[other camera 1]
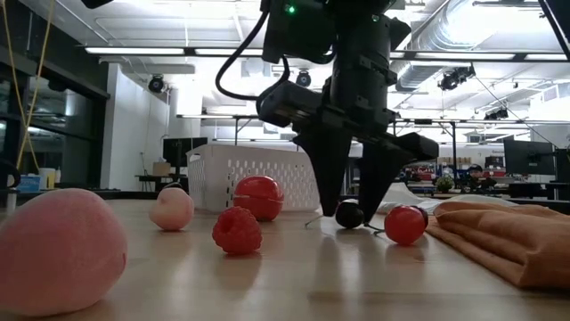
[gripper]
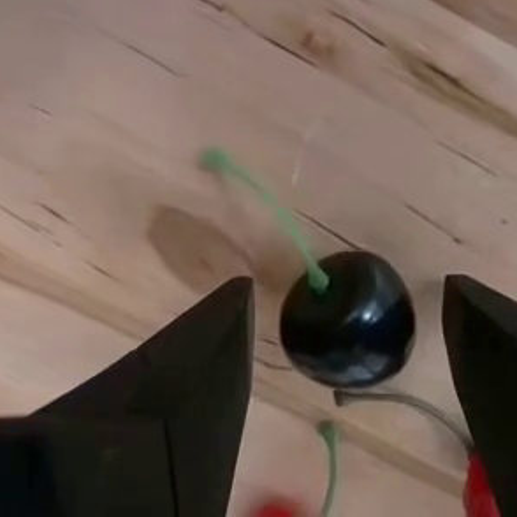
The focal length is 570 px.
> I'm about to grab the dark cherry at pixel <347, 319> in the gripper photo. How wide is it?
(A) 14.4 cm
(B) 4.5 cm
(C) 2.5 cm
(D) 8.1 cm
(C)
